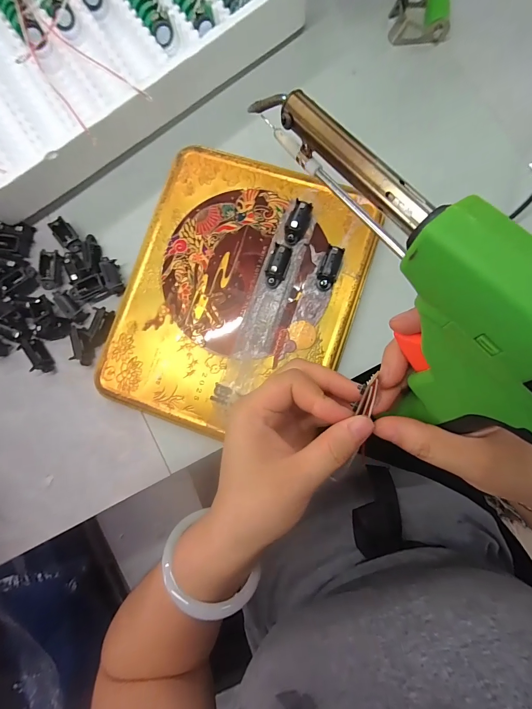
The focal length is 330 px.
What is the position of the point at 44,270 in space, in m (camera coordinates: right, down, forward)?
(-0.202, -0.077, 0.299)

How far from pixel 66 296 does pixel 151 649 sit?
29.1 cm

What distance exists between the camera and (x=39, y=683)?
0.608 m

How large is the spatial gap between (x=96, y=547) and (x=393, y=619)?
0.816 metres

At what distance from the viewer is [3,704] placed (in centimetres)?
55.5

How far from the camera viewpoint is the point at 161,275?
288mm

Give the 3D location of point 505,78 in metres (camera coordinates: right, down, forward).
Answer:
(0.208, -0.239, 0.284)

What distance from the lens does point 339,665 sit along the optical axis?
19.7 cm

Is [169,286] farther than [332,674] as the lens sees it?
Yes

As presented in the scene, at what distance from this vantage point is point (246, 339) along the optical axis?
0.902ft

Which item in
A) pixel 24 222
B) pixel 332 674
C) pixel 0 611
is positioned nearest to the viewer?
pixel 332 674

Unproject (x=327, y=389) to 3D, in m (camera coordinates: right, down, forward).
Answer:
(0.035, 0.020, 0.186)

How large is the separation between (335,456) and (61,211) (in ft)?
1.083

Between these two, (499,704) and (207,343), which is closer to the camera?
(499,704)

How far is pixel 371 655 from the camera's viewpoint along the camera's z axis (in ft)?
0.654

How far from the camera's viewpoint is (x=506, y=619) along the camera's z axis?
0.626ft

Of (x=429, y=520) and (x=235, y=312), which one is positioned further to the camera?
(x=429, y=520)

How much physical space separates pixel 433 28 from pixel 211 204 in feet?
0.813

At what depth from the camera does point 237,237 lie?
11.20 inches

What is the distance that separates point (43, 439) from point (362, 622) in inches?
11.57

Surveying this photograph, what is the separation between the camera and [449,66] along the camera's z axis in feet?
0.986

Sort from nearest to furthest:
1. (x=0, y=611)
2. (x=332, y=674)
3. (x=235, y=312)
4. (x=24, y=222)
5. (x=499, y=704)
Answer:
(x=499, y=704) < (x=332, y=674) < (x=235, y=312) < (x=24, y=222) < (x=0, y=611)

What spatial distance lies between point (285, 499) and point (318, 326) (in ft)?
0.490
